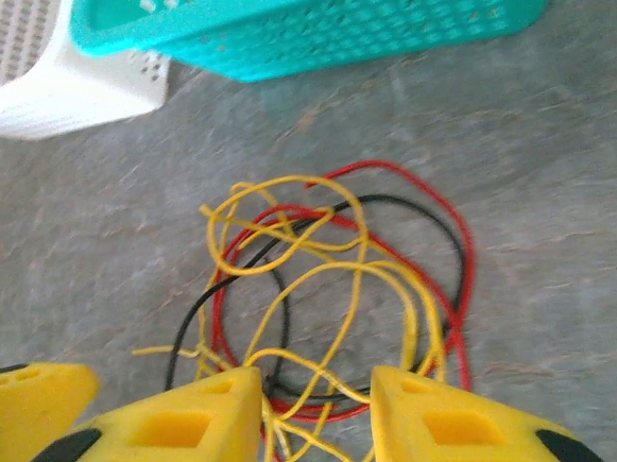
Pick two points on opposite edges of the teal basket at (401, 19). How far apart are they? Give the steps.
True span ≈ 23.4 cm
Opposite edges: (71, 29), (520, 29)
Span in the image = 520 - 71 = 449 px
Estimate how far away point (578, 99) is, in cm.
19.2
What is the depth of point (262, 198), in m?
0.272
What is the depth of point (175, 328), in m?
0.287
